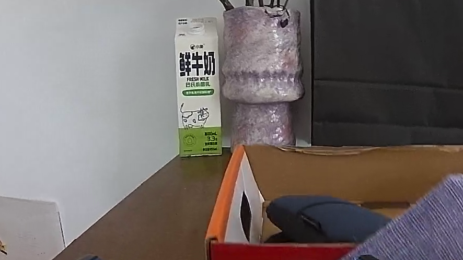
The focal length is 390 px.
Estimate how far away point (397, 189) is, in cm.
40.7
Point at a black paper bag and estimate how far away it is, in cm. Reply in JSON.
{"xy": [389, 54], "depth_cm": 55.0}
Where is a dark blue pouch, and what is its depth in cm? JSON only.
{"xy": [315, 217], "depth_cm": 25.1}
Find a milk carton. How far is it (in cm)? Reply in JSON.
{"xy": [198, 87], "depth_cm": 63.3}
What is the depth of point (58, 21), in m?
0.757
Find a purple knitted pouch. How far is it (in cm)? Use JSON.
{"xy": [404, 257], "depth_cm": 17.2}
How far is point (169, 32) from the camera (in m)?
0.718
